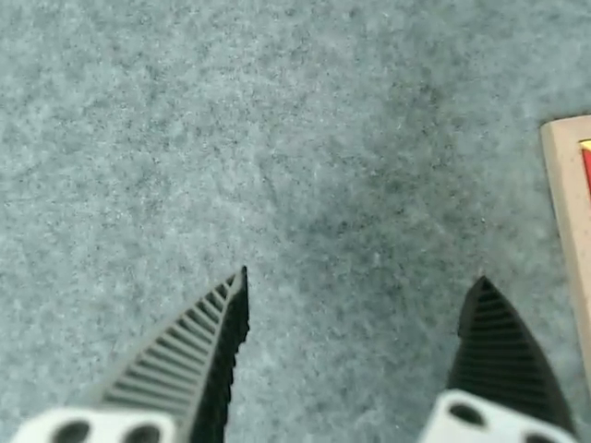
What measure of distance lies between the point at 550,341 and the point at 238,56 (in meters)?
0.17

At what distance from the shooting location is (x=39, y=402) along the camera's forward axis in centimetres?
17.2

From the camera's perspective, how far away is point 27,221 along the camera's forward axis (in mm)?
178

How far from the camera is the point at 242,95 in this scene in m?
0.17

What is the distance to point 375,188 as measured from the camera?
163mm

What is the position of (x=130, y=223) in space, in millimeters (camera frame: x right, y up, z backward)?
(-64, -2, -172)

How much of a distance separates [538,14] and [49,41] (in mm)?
208

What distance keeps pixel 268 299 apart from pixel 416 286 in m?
0.06

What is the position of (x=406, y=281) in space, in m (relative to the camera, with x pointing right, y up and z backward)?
(0.046, -0.024, -0.159)

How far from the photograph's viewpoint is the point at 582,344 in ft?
0.52

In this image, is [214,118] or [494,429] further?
[214,118]

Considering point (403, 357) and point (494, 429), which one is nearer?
point (494, 429)

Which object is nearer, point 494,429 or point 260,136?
point 494,429

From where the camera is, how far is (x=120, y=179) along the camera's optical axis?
17.5cm

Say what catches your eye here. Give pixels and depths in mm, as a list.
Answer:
- tray (565, 194): 151 mm

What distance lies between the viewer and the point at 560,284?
15.7cm

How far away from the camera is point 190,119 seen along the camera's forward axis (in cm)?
17.7
